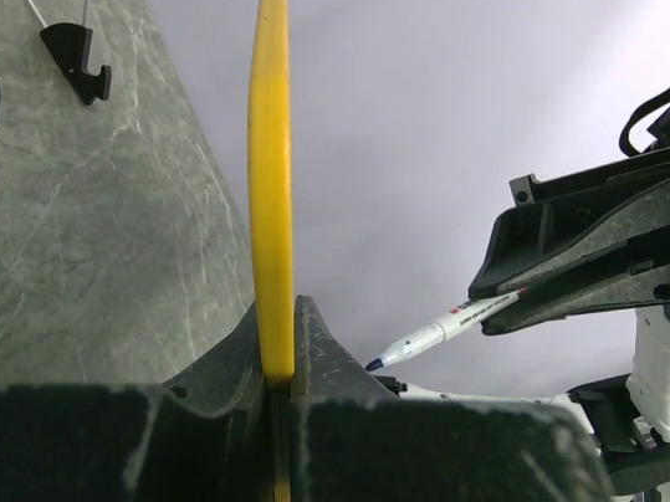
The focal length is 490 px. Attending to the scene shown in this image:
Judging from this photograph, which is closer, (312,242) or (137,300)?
(137,300)

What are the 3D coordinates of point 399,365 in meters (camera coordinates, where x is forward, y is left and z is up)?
(0.776, -0.101, -0.181)

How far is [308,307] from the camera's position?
0.128 metres

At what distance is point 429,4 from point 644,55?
0.937 ft

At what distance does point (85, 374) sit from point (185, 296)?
0.542 ft

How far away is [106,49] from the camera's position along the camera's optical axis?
51.3 centimetres

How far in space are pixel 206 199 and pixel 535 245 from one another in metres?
0.467

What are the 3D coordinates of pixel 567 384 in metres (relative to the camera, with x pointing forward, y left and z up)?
(0.752, -0.351, -0.202)

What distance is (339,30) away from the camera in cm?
68.0

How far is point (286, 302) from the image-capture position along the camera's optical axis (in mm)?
82

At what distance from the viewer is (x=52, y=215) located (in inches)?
13.60

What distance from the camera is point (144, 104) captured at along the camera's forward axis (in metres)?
0.548

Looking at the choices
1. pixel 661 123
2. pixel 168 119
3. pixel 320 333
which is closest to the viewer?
pixel 320 333

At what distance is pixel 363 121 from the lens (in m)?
0.701

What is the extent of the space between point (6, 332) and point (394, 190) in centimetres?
53.9

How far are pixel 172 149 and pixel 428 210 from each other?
0.365m

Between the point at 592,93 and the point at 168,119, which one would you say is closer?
the point at 168,119

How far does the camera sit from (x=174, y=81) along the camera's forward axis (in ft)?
2.168

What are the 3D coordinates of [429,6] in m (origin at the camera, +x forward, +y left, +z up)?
(0.660, -0.128, 0.332)

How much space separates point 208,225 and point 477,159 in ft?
1.260

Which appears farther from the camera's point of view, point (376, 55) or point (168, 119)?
point (376, 55)

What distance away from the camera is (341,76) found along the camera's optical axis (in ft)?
2.270

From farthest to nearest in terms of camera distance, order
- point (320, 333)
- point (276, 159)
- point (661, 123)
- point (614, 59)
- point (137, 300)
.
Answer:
point (614, 59), point (137, 300), point (661, 123), point (320, 333), point (276, 159)
